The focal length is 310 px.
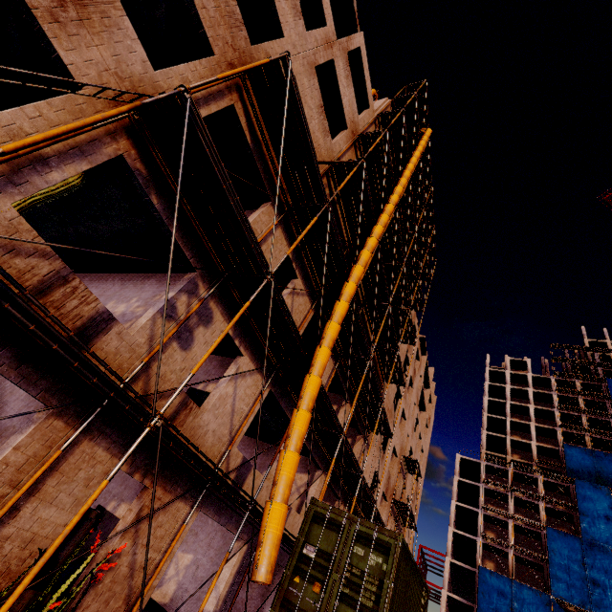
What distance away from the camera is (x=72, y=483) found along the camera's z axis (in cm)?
566

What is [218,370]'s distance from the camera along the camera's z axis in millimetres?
11375

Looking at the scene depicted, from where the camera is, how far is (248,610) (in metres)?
12.2

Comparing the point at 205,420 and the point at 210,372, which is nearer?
the point at 205,420

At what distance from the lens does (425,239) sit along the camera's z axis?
88.1ft

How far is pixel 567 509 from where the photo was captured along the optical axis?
49094 millimetres

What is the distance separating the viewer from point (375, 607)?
633 centimetres

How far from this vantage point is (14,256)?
15.8 feet

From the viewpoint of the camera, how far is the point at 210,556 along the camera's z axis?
46.1 feet

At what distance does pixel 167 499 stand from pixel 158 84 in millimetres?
9582

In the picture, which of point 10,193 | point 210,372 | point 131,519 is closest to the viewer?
point 10,193

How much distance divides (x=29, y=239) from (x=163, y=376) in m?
3.71

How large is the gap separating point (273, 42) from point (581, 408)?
76668 mm

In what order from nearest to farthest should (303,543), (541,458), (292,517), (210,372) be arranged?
(303,543) < (210,372) < (292,517) < (541,458)

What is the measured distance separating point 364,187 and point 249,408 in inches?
403

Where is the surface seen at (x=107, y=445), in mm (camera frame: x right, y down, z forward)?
(-4002, 2806, 6172)

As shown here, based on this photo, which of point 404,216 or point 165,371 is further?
point 404,216

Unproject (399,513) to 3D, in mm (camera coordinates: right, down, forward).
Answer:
(9117, 20338, 29922)

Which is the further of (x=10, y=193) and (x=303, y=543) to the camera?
(x=303, y=543)

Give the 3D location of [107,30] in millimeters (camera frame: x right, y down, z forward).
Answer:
(-3731, -5188, 5754)

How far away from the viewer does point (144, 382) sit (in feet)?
22.3

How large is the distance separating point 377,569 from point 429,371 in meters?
47.0

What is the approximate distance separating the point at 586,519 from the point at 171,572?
57302 mm
